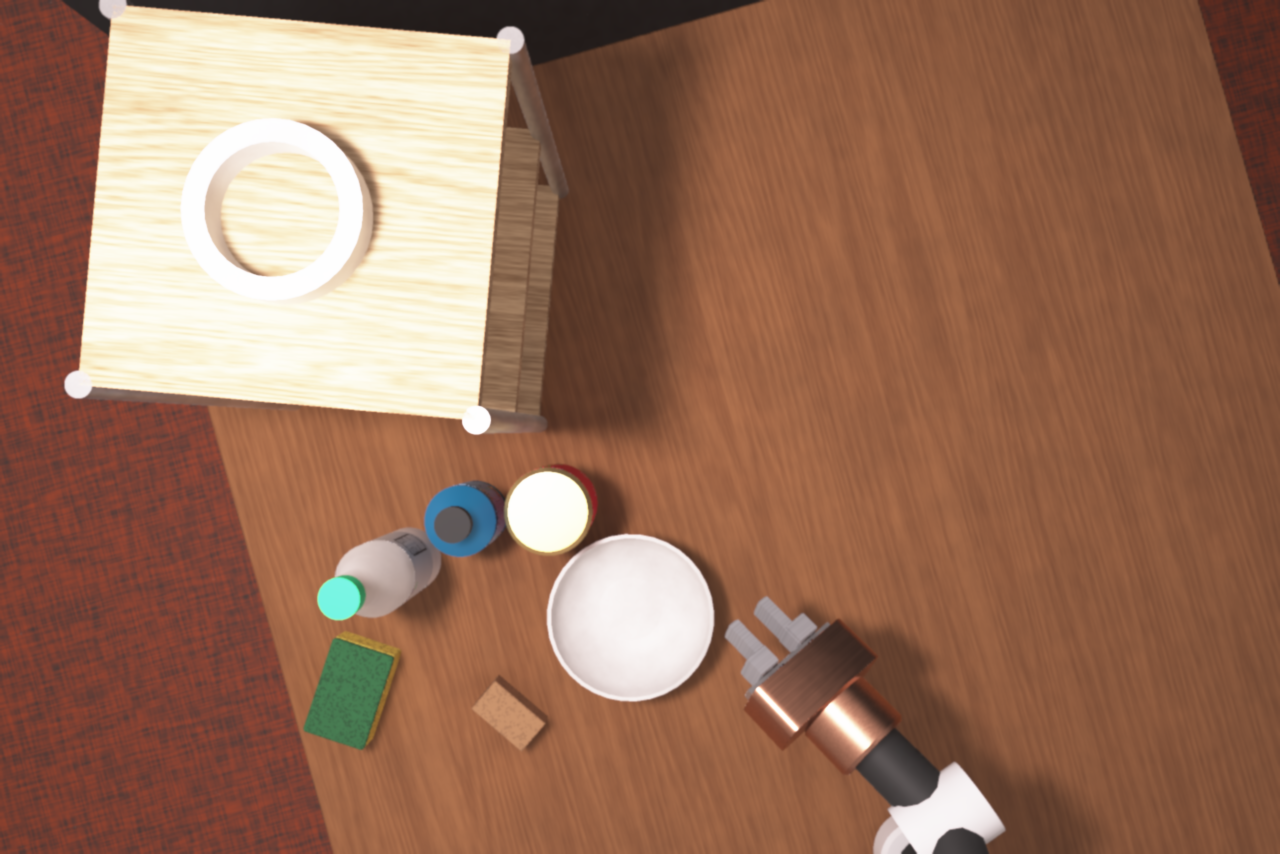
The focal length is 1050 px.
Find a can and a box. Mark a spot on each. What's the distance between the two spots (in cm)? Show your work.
Can: pixel (550, 509), depth: about 87.7 cm
Box: pixel (510, 713), depth: about 95.9 cm
Offset across the image: about 19.7 cm
Depth offset = 95.9 - 87.7 = 8.2 cm
Straight-line distance = sqrt(offset across the image^2 + depth offset^2) = sqrt(19.7^2 + 8.2^2) = 21.3 cm
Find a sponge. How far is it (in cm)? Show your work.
Position in the image: (352, 690)
Edge pixels: (335, 741), (369, 639)
Apparent span = sqrt((369 - 335)^2 + (741 - 639)^2) = 108 px
Actual span: about 9.6 cm
Depth = focal length * actual span / apparent span = 1050 * 9.6 / 108 = 93.3 cm
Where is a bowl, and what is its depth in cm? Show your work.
Position in the image: (630, 617)
Edge pixels: (630, 535), (630, 700)
Apparent span = 700 - 535 = 165 px
Actual span: about 14.8 cm
Depth = focal length * actual span / apparent span = 1050 * 14.8 / 165 = 94.2 cm
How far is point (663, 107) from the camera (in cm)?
98.8
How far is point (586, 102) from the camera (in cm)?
98.8
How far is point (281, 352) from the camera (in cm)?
60.8
